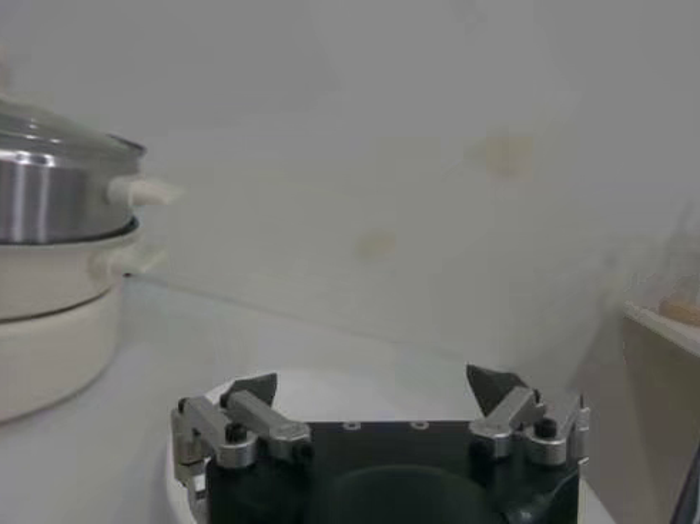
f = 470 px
Between the spot at pixel (134, 150) and the spot at pixel (377, 397), the nearer to the camera turns out to be the spot at pixel (134, 150).
The direct distance between the spot at pixel (194, 252) and the steel wall at (9, 185) works out to 0.412 m.
The steel wall at (9, 185) lies at roughly 0.306 m from the camera.
The spot at pixel (690, 439) lies at roughly 0.788 m from the camera.
distance from the spot at pixel (134, 150) to the spot at pixel (384, 135) is roughly 0.373 m
The range from the camera to the spot at pixel (194, 252) is 0.717 m.
